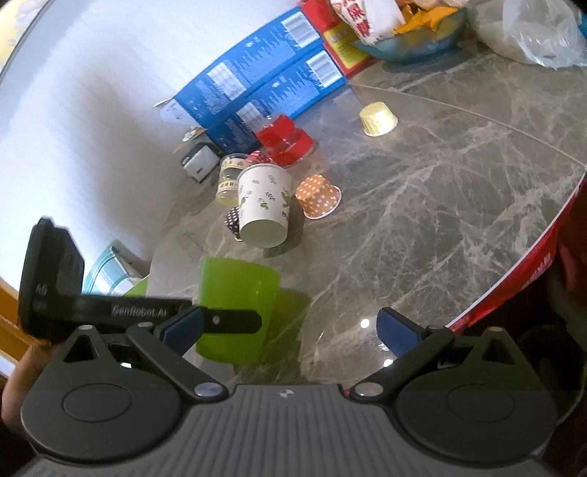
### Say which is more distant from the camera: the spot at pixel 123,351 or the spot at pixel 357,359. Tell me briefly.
I think the spot at pixel 357,359.

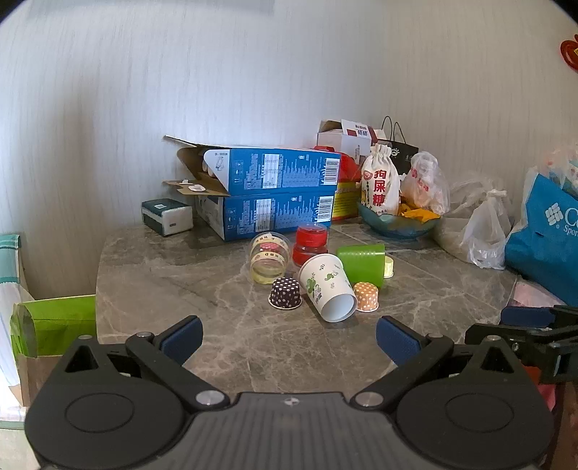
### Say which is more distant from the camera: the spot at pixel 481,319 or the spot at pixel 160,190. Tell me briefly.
I think the spot at pixel 160,190.

